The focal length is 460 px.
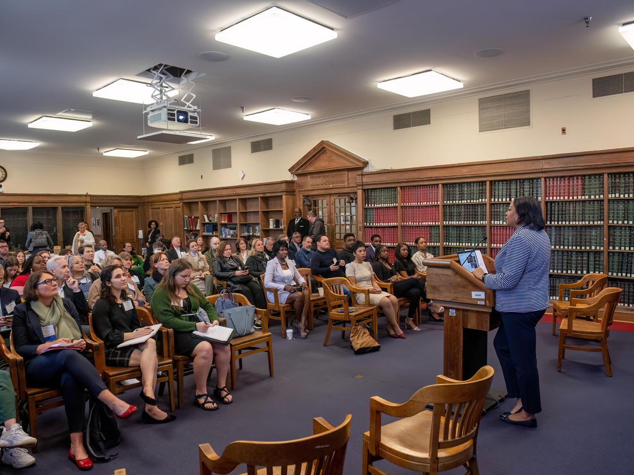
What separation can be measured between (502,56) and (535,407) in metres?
4.62

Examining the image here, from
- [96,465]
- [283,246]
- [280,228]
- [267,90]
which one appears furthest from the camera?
[280,228]

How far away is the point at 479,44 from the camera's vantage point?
5574mm

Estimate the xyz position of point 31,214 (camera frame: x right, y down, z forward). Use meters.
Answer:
(-7.77, -0.63, 12.50)

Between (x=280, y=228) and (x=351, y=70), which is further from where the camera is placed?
(x=280, y=228)

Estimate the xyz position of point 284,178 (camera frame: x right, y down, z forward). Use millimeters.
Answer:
(-748, -1364, 10617)

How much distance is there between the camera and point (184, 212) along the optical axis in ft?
43.0

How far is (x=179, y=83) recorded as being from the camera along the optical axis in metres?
6.84

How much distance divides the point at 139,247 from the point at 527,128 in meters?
12.2

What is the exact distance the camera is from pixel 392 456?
7.17ft

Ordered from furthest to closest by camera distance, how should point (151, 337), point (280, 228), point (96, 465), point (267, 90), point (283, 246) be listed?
point (280, 228), point (267, 90), point (283, 246), point (151, 337), point (96, 465)

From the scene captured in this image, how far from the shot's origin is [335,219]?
9.61 meters

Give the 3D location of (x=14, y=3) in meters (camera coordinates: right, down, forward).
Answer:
(-2.72, -2.11, 4.14)

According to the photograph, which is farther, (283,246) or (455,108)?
(455,108)

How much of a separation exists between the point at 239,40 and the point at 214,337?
130 inches

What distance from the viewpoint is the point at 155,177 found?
14638 mm

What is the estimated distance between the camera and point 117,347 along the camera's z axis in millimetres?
3552

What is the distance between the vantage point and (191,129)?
10.4 m

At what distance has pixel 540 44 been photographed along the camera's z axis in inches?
220

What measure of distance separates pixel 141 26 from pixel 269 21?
1345 mm

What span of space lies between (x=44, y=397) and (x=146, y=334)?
77 cm

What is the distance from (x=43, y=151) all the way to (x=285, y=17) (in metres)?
11.1
